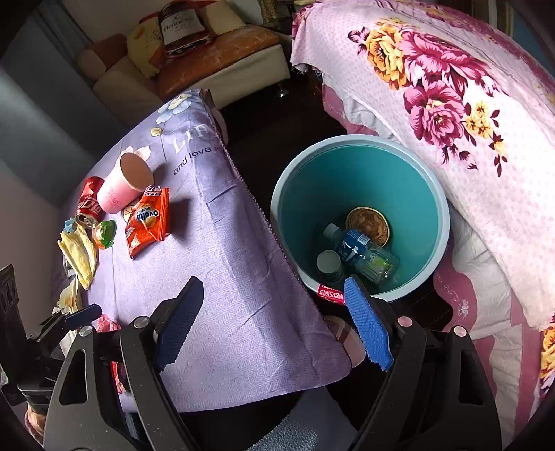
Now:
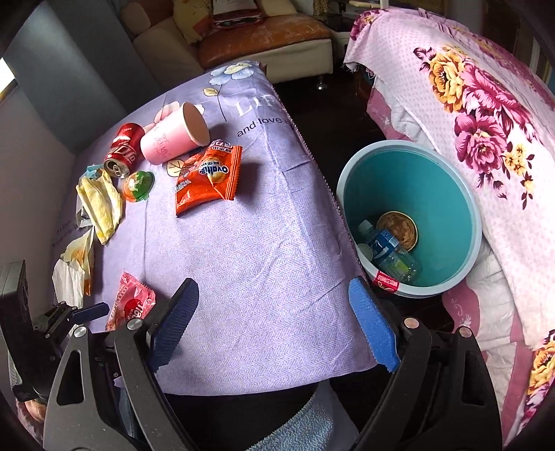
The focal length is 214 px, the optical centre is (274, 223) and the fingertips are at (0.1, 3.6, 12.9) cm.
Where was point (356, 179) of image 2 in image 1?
[303, 185]
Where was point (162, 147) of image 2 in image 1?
[113, 199]
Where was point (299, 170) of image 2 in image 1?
[222, 198]
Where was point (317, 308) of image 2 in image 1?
[244, 332]
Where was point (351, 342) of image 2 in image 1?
[284, 364]
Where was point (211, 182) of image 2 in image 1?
[145, 227]
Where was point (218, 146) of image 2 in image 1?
[149, 192]
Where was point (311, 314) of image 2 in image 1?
[239, 338]
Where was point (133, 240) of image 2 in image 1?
[106, 284]
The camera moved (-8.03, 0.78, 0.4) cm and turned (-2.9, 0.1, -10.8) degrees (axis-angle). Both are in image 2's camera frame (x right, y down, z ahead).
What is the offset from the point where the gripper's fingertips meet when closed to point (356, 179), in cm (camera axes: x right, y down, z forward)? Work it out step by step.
Same point in image 1: (303, 185)
Lens distortion: too large to triangulate
Depth by eye ≈ 30.7 cm
Right of the camera ≈ 12.7 cm
Down from the camera ≈ -6.8 cm
From the fingertips = (right, down, depth) - fingertips = (12.7, -6.8, 30.7) - (0.1, 3.6, 12.9) = (12.6, -10.4, 17.8) cm
Between the fingers? no
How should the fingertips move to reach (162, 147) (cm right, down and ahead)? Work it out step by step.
Same point in image 1: (113, 199)
Lens distortion: too large to triangulate
Depth by eye ≈ 24.3 cm
Right of the camera ≈ -14.9 cm
Down from the camera ≈ -10.1 cm
From the fingertips = (right, down, depth) - fingertips = (-14.9, -10.1, 24.3) - (0.1, 3.6, 12.9) = (-15.0, -13.7, 11.4) cm
Between the fingers? no
